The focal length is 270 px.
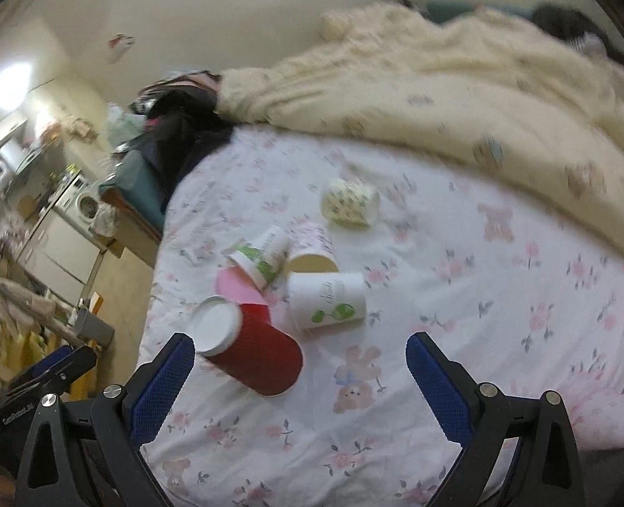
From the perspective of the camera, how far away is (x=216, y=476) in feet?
0.69

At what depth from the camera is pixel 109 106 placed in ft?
2.81

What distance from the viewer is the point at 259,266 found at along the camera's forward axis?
0.35 metres

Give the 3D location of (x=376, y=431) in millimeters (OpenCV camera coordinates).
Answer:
(64, 170, 207)

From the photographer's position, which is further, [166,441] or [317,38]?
[317,38]

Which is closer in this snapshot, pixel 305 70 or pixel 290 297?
pixel 290 297

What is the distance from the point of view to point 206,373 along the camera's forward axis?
0.32 meters

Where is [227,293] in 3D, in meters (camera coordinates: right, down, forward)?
(-0.110, 0.052, 0.330)

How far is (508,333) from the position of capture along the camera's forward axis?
20.7 centimetres

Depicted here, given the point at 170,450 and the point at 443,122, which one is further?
the point at 443,122

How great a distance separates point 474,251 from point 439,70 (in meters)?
0.50

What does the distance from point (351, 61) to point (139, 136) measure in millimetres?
751

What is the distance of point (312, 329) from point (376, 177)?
268 mm

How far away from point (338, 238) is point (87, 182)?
314.1 centimetres

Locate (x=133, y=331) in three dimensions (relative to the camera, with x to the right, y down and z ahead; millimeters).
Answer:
(-1023, 447, 1226)

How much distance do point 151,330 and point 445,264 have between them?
479mm

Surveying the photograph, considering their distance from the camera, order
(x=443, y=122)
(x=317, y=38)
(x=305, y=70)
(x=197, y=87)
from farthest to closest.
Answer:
(x=317, y=38)
(x=197, y=87)
(x=305, y=70)
(x=443, y=122)

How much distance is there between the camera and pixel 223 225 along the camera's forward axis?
52.2 centimetres

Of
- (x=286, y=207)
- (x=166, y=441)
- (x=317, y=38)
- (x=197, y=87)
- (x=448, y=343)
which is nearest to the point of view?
(x=448, y=343)

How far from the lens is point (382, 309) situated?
30.0cm

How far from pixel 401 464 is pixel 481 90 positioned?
0.59 m

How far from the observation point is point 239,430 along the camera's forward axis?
25.7 centimetres

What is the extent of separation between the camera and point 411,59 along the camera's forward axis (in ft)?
1.91
